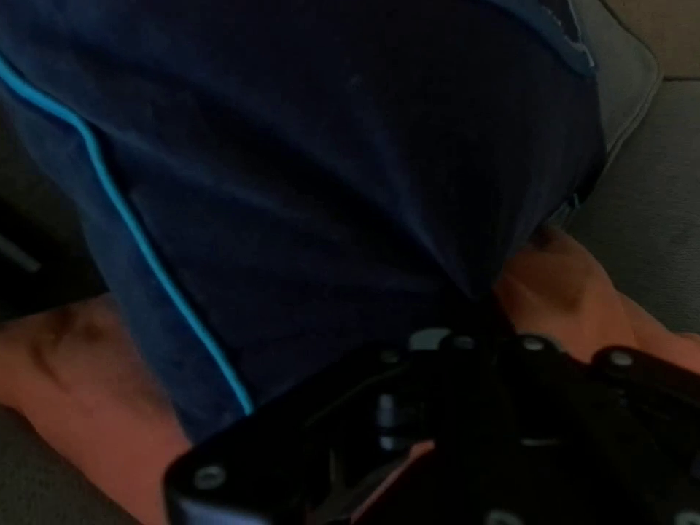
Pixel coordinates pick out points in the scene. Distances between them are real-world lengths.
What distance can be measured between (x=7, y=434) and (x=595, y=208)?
1.716ft

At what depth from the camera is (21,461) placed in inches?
9.48

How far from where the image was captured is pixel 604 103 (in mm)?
539

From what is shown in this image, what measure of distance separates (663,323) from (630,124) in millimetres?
225

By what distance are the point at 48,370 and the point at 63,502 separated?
0.189 feet

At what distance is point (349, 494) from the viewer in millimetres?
110

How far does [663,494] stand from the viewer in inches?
2.82

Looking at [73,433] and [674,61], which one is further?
[674,61]

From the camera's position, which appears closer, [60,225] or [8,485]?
[8,485]

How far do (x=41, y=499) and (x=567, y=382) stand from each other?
23.0 cm

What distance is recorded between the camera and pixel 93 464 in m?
0.242

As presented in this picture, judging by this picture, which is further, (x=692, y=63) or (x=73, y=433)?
(x=692, y=63)

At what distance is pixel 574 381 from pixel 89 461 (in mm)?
222

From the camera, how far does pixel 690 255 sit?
17.88 inches

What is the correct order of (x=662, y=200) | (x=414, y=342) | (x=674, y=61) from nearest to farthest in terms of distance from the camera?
(x=414, y=342) < (x=662, y=200) < (x=674, y=61)

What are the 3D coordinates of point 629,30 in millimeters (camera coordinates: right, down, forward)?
(298, -247, 564)

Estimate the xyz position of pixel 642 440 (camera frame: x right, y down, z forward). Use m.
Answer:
(0.048, 0.029, 0.086)

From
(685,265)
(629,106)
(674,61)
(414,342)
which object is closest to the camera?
(414,342)

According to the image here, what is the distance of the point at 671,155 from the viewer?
1.686 feet

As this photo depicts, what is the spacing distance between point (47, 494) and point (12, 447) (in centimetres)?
2.8

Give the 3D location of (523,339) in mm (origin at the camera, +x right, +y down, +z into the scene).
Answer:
(42, 19, 128)

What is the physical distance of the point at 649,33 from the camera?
1.104 meters

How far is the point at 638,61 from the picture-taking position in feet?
1.823
